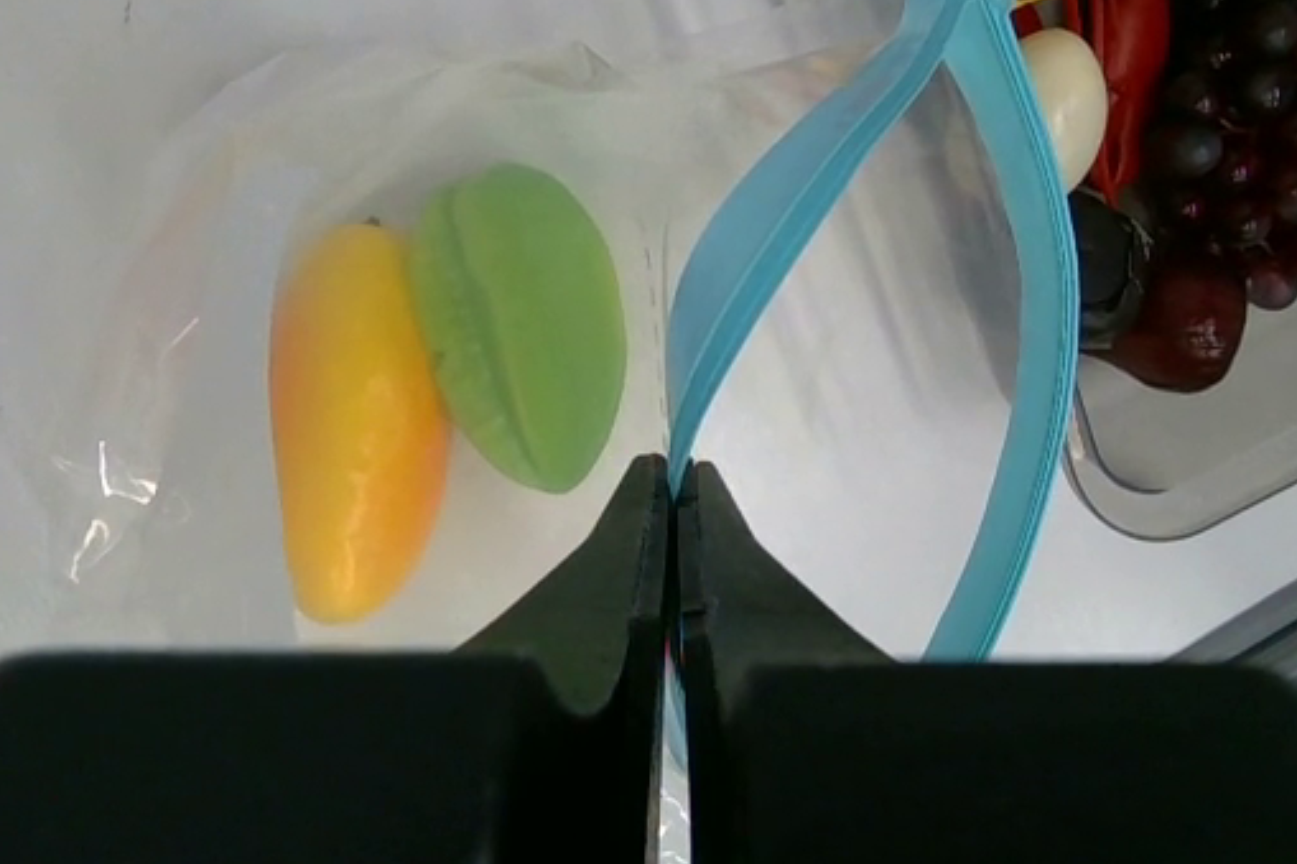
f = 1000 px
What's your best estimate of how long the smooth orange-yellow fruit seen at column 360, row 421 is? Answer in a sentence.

At full length, the smooth orange-yellow fruit seen at column 360, row 421 measures close to 11.5 cm.

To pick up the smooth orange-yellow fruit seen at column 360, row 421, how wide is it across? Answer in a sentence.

To grasp the smooth orange-yellow fruit seen at column 360, row 421, the gripper must open about 4.8 cm.

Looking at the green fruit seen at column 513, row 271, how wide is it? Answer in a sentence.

In reality, the green fruit seen at column 513, row 271 is 6.0 cm wide.

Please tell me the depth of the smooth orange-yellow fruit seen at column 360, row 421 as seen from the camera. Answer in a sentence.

The depth at the smooth orange-yellow fruit seen at column 360, row 421 is 28.3 cm.

